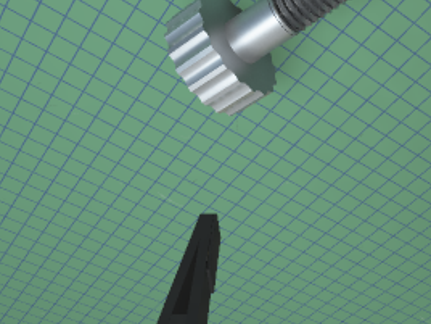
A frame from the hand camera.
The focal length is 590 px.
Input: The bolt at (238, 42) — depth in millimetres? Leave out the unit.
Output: 230
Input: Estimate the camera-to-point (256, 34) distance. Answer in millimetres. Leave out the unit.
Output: 225
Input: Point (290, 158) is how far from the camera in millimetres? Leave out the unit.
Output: 312
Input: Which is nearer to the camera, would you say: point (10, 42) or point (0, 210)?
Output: point (10, 42)
